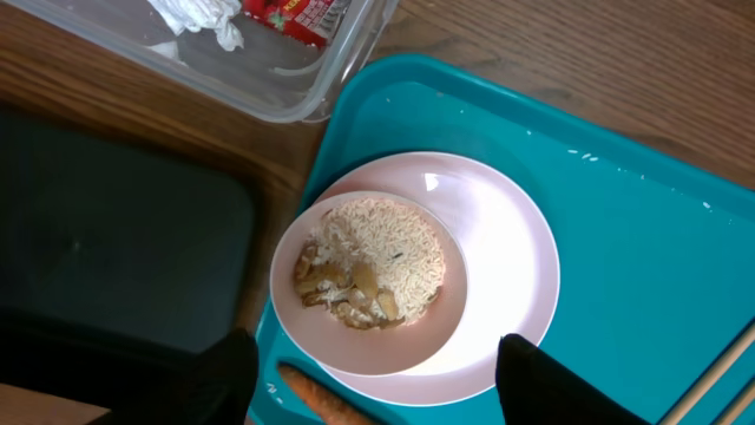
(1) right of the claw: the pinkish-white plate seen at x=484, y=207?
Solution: Yes.
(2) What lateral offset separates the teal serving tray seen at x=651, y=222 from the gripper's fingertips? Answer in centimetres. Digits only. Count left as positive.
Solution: -19.6
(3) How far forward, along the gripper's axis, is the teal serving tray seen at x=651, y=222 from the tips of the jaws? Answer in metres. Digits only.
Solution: 0.171
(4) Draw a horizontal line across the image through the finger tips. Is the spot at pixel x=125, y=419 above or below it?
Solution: Below.
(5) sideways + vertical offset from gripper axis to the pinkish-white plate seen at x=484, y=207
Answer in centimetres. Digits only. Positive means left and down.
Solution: [-7.2, 3.8]
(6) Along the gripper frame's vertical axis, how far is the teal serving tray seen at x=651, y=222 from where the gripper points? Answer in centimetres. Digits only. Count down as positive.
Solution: 5.3
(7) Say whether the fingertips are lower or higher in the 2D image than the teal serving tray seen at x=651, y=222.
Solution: Lower.
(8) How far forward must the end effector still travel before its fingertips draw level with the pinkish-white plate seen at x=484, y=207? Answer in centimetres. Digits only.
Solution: 16.6
